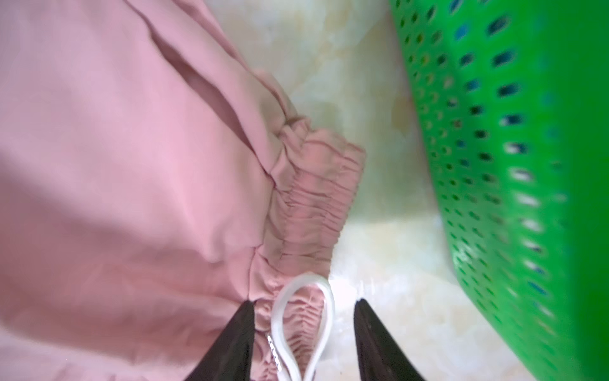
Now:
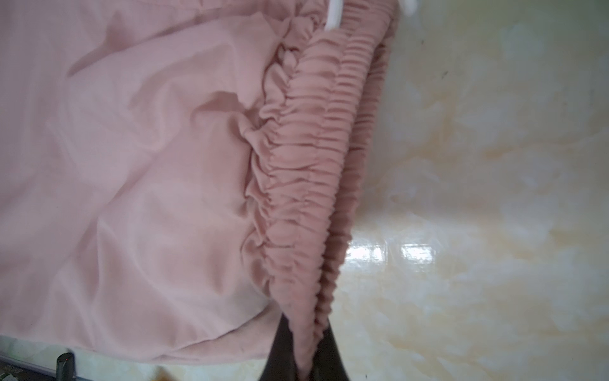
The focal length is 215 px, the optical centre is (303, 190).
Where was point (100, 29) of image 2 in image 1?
out of view
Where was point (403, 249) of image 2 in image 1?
out of view
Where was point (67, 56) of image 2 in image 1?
out of view
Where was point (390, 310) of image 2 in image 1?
out of view
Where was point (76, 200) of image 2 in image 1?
out of view
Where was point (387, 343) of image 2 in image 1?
out of view
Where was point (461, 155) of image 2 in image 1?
out of view
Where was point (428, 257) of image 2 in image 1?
out of view
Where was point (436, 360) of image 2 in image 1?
out of view
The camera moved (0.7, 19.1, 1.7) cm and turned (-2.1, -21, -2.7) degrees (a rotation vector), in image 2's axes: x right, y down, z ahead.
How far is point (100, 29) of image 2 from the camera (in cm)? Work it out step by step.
Same point in image 1: out of view, so can't triangulate
Depth ≈ 15.0 cm
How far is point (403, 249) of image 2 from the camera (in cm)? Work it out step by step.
Same point in image 1: out of view, so can't triangulate
Depth ≈ 14.3 cm
